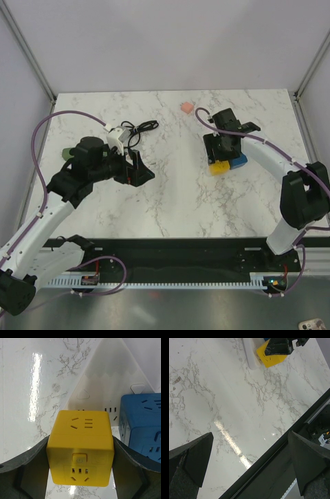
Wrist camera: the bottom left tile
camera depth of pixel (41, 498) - 10.8 cm.
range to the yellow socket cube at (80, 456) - 11.9 cm.
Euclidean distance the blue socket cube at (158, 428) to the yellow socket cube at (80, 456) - 7.3 cm.
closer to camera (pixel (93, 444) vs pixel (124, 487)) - Pixel (124, 487).
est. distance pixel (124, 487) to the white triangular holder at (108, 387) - 11.1 cm.
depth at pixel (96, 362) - 15.2 cm.
